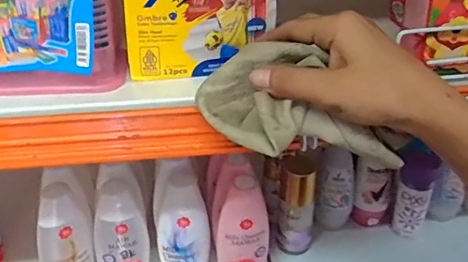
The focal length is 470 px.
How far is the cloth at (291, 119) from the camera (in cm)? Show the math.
Edge pixels: (203, 116), (410, 137)
Real size ~ 13.5 cm
Size in the image = sqrt((410 - 203)**2 + (137 - 116)**2) = 208 px
Distance from the camera = focal length * real size / size in the image = 470 * 13.5 / 208 = 30.5 cm
